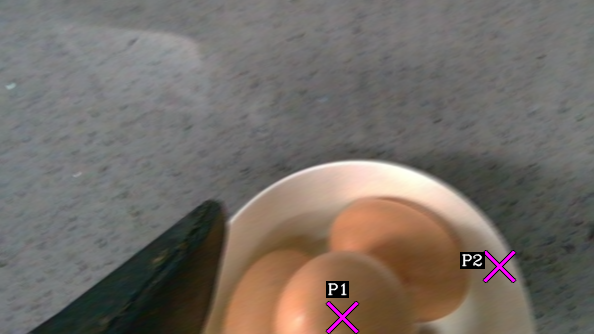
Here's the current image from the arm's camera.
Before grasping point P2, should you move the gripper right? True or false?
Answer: true
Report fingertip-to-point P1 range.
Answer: 1.5 in
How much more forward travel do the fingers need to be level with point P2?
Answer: 1.3 in
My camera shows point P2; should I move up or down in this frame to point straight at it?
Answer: down
